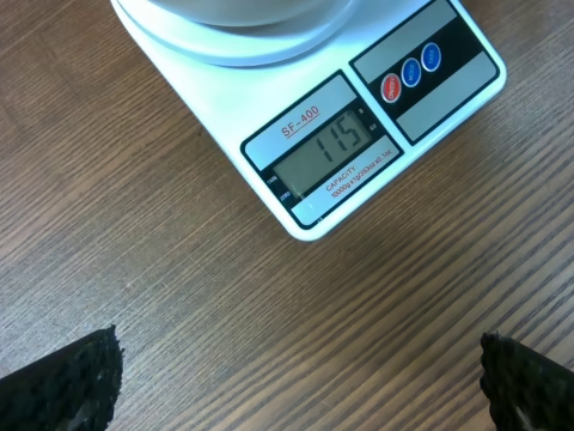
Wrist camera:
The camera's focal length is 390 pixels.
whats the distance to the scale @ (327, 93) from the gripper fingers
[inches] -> 5.6
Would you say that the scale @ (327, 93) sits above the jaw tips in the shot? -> yes
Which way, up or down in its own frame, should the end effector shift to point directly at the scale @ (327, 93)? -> up
